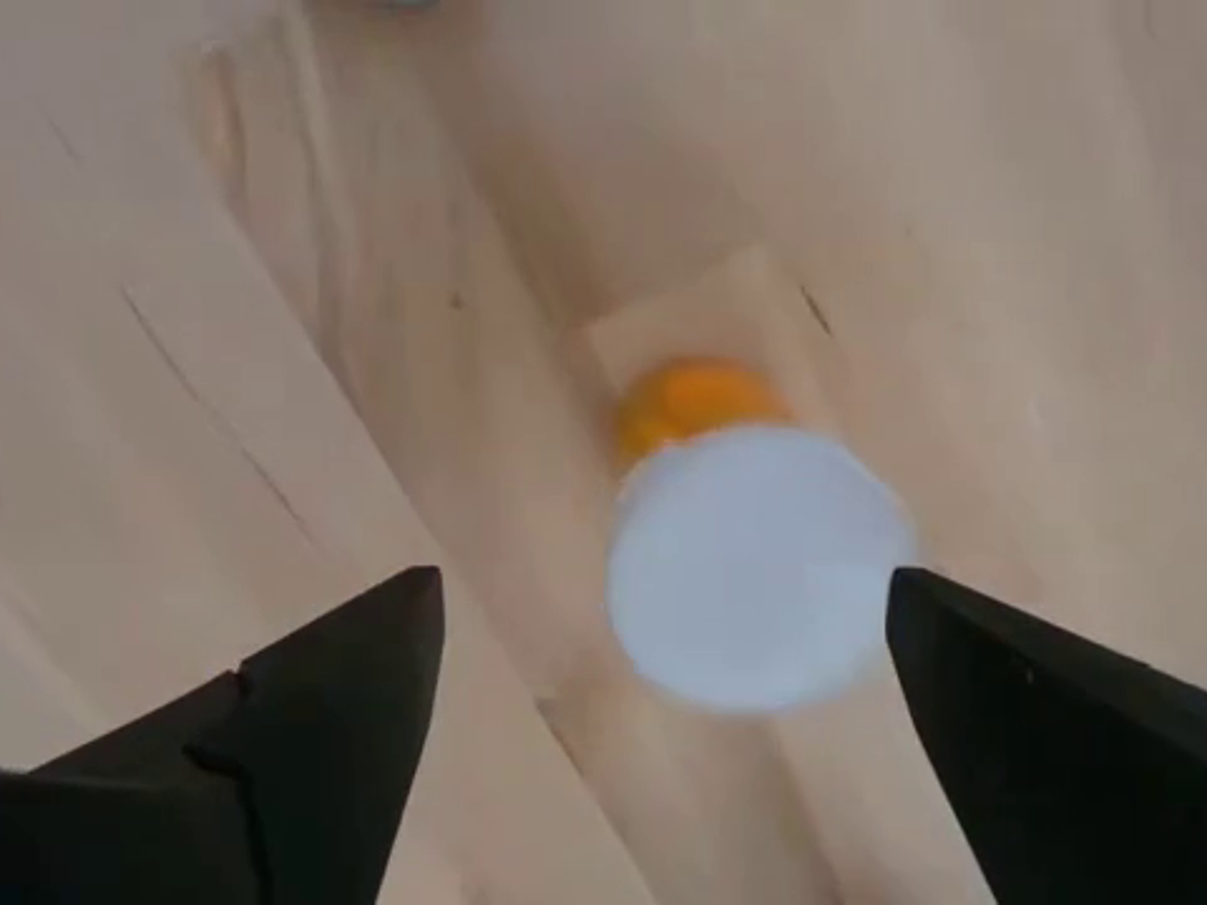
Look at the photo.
Please work out how wide the orange white-capped bottle at <763, 529> is. In millimeters, please.
43 millimeters.
How far into the scene is the orange white-capped bottle at <763, 529>, counting from the camera, in millimeters?
112 millimeters.
